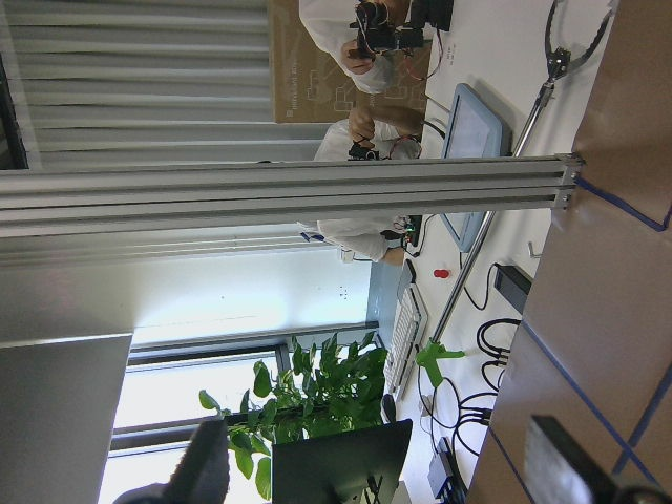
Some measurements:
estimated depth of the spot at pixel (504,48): 0.88 metres
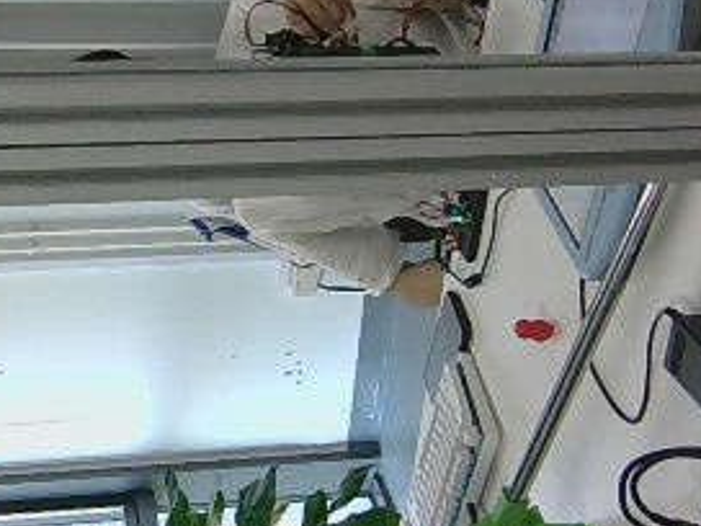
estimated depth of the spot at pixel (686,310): 0.95 metres
